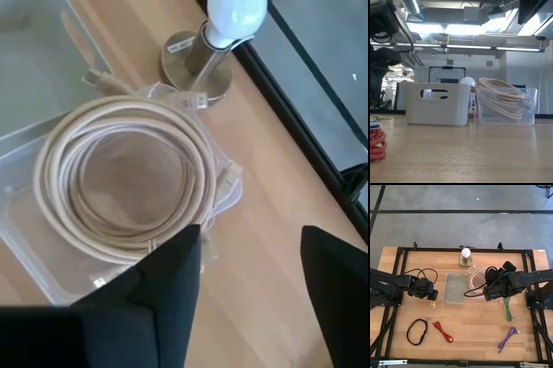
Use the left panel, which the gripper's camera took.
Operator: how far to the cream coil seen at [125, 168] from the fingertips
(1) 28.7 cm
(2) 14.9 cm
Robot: 1
